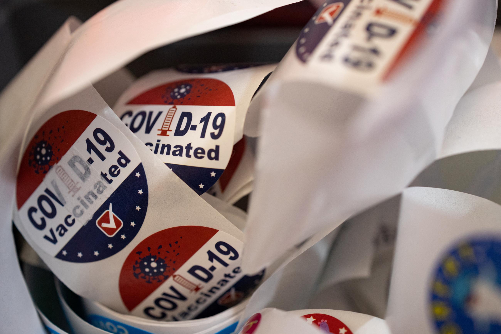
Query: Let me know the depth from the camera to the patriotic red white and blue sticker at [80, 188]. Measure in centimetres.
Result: 17.5
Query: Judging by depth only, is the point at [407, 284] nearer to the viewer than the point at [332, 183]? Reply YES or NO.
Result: NO.
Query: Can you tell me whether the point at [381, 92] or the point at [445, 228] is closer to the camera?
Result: point at [381, 92]
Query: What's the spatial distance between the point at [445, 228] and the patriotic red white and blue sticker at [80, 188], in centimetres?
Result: 11.8
